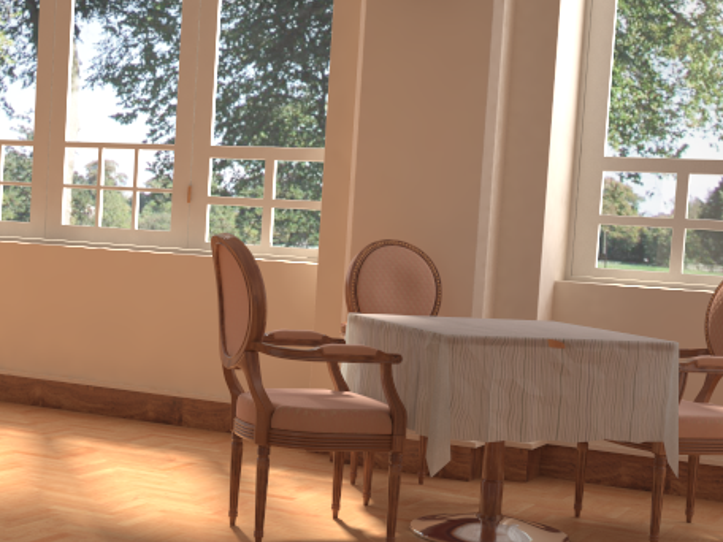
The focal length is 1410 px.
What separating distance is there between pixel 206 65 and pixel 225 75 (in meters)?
0.11

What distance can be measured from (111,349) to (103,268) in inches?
15.3

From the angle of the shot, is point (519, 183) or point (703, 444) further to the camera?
point (519, 183)

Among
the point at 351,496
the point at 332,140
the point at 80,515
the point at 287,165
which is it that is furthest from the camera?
the point at 287,165

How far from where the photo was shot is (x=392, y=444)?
4.19 m

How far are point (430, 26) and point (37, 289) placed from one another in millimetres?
2448

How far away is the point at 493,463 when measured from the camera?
4.55m

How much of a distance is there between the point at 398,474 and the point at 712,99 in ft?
7.63

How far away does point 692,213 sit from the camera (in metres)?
5.72

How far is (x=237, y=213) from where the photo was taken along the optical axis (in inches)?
258

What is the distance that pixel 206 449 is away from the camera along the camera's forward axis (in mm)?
5881

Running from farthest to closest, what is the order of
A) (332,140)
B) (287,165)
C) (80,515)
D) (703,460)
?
(287,165) → (332,140) → (703,460) → (80,515)

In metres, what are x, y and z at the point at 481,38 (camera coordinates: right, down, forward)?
(0.46, -0.89, 5.53)

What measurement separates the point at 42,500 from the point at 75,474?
0.49m

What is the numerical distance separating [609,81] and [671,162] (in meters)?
0.42

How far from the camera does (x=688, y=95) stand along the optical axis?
5719 mm

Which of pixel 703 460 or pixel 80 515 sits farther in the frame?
pixel 703 460

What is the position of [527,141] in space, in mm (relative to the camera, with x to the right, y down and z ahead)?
(643, -503, 5609)

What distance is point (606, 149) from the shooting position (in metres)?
5.85

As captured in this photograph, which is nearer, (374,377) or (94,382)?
(374,377)

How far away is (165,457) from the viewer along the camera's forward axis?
561 centimetres

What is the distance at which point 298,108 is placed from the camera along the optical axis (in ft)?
21.0

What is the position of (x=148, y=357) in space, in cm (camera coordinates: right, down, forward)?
(-100, 41, 656)
